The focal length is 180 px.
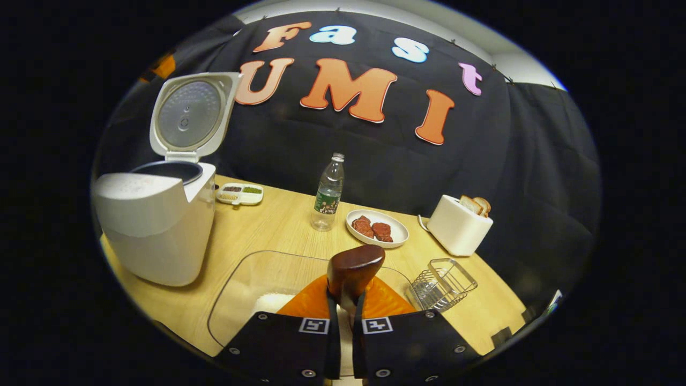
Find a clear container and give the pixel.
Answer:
(236, 279)

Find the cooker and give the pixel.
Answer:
(155,225)

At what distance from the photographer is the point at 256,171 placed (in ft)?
2.469

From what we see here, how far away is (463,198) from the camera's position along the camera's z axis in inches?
19.72

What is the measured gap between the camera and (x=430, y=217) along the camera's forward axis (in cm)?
84.3

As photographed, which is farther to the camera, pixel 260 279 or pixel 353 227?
pixel 353 227

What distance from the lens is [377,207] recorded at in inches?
31.98

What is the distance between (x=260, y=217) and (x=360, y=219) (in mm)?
315

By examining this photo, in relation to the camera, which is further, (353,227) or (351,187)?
(351,187)

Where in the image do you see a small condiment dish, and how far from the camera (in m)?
(239, 193), 0.544 m

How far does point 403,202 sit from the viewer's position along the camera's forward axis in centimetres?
80.7

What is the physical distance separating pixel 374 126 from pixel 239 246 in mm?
687

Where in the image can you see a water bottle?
(328,193)

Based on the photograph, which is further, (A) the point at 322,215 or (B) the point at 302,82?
(B) the point at 302,82

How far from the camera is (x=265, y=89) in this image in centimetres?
58.6

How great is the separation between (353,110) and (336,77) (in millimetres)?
195

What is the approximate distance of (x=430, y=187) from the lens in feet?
2.569

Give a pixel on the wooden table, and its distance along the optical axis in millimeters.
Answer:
(268, 230), 406 millimeters

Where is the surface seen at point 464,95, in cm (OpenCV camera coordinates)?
(65.2, -62.4, 58.5)

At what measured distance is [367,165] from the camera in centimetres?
73.6

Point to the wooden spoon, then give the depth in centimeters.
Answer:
(353,271), 8.1 centimeters

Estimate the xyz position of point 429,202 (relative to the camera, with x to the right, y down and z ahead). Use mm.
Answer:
(444, 35, 815)

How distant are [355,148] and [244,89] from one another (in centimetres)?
67.6
